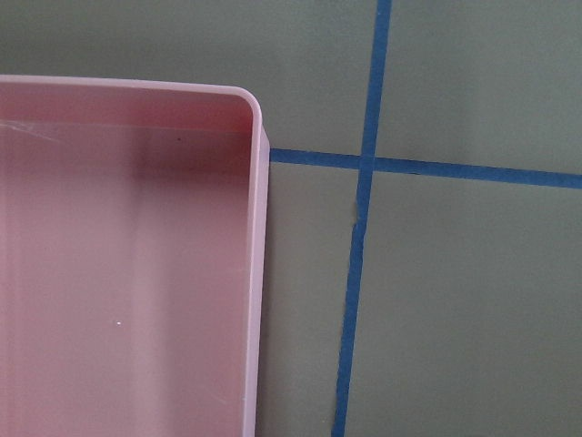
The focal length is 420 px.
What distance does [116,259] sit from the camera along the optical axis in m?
0.330

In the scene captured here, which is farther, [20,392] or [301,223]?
[20,392]

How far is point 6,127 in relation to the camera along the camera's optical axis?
0.329 meters

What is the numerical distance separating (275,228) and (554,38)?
9.51 inches

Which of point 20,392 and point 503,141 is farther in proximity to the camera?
point 20,392

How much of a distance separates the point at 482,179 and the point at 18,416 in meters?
0.416

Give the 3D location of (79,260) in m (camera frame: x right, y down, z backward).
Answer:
(-0.168, 0.035, -0.333)

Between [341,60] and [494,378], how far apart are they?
10.42 inches

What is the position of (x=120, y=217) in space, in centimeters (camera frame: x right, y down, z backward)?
(-13.4, 0.0, -32.7)

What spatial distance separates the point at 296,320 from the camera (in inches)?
12.85

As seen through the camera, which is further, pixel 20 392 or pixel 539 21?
pixel 20 392

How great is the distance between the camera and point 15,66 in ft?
1.075

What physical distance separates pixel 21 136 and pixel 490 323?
389 mm

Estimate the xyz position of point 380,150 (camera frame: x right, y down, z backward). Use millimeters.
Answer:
(66, -49, -312)

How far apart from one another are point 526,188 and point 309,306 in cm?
18.2

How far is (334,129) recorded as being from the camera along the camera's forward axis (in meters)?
0.313

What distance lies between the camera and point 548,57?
29.8 centimetres

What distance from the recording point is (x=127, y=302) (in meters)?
0.332

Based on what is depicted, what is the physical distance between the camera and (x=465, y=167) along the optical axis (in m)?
0.308

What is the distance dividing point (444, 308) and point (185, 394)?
21.3 cm

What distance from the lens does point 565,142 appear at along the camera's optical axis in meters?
0.302
